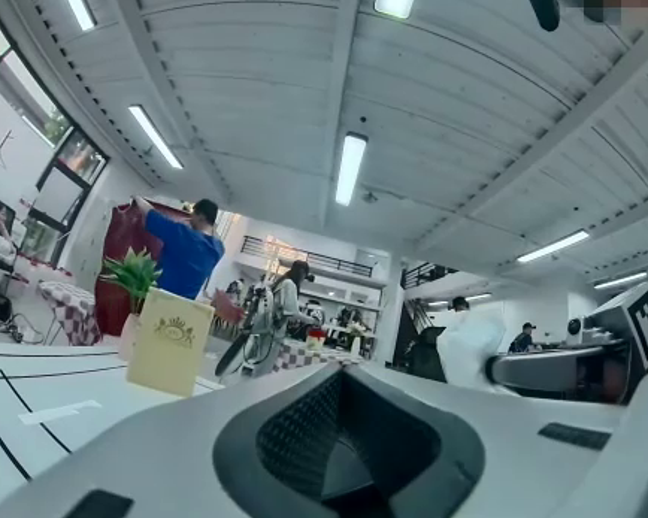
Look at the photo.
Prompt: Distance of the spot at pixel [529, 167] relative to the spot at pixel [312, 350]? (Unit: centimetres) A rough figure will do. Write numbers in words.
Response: two hundred eighty-three centimetres

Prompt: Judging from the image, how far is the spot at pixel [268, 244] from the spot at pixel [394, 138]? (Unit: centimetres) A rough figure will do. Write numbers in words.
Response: three hundred thirty-three centimetres

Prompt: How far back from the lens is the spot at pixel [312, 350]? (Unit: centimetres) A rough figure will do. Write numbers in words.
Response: two hundred ten centimetres

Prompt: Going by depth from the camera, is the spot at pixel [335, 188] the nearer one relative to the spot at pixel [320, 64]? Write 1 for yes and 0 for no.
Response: 0

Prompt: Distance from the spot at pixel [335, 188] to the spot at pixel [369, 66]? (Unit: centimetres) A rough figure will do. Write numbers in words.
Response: one hundred eighty-two centimetres

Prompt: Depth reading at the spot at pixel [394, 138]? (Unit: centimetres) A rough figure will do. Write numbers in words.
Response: two hundred ten centimetres

